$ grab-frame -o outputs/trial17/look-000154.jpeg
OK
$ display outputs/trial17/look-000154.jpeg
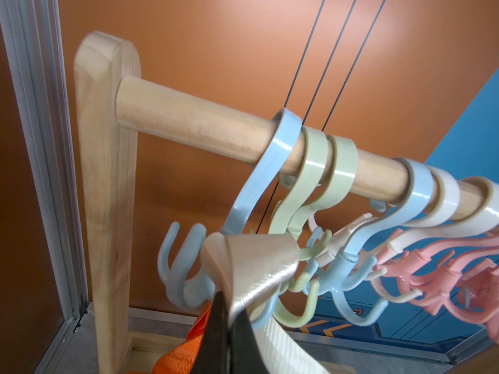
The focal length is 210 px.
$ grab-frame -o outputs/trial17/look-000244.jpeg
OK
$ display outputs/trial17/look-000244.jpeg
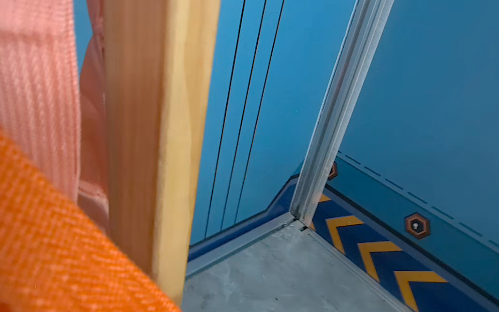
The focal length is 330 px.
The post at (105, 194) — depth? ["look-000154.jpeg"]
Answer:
12.4 centimetres
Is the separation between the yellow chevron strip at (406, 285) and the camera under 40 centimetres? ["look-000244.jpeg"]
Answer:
no
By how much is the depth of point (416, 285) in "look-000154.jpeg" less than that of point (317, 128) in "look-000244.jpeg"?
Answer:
45.6 centimetres
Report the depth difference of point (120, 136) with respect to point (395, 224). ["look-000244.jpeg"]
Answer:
-51.3 centimetres
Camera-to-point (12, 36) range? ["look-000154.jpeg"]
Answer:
21.4 centimetres
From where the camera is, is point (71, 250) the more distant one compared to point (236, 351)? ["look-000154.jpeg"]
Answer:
yes
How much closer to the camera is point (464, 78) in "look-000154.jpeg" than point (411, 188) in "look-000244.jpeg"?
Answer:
25.5 centimetres
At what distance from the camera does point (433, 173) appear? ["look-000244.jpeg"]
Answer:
56.1 centimetres
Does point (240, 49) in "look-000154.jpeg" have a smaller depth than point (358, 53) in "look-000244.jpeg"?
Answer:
yes
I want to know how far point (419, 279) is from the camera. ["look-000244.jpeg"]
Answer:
60.7 centimetres
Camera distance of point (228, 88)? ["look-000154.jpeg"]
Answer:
30.2 centimetres
